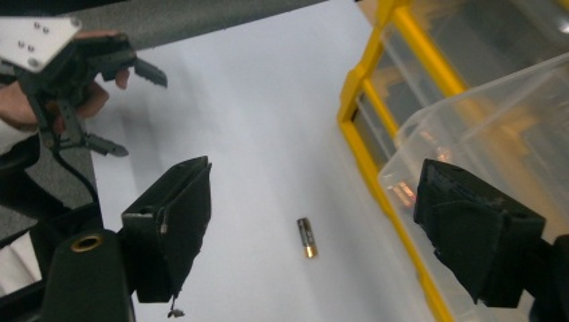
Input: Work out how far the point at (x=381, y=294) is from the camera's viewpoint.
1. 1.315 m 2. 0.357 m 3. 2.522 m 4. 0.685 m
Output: 2. 0.357 m
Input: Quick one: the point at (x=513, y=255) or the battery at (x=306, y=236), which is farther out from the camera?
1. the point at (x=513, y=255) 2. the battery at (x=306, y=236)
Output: 2. the battery at (x=306, y=236)
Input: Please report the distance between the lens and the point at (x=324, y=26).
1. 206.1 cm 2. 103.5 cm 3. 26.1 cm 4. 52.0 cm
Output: 4. 52.0 cm
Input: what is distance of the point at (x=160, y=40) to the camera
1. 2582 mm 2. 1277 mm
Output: 2. 1277 mm
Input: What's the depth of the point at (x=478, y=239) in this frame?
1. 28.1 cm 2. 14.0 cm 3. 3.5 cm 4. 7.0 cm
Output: 4. 7.0 cm
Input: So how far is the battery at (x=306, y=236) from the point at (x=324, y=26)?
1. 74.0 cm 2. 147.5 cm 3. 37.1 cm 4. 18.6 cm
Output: 3. 37.1 cm
